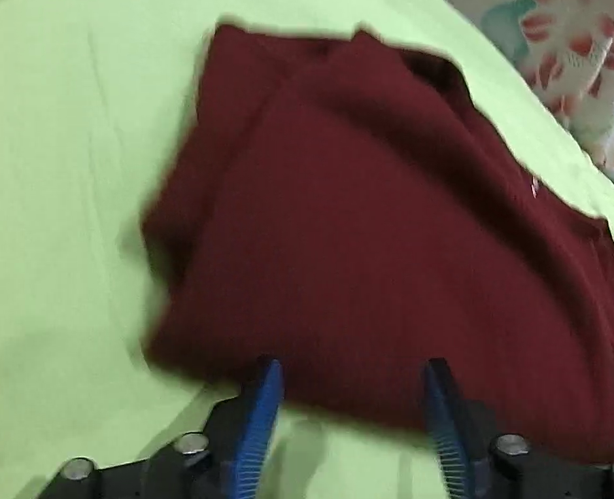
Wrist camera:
What is the distance between the spot at (112, 197) and the maroon garment at (378, 242), measured point to point?
109mm
I'm wondering how far the spot at (68, 458) is from the spot at (327, 474).
92mm
how far apart the spot at (198, 462) and the spot at (420, 90)
217mm
Compute the depth of the maroon garment at (378, 242) in camera coordinates.
163mm
How far into the scene is the spot at (68, 458), counting from the camera?
96mm
Pick the farther one: the spot at (420, 90) or the spot at (327, 474).
the spot at (420, 90)
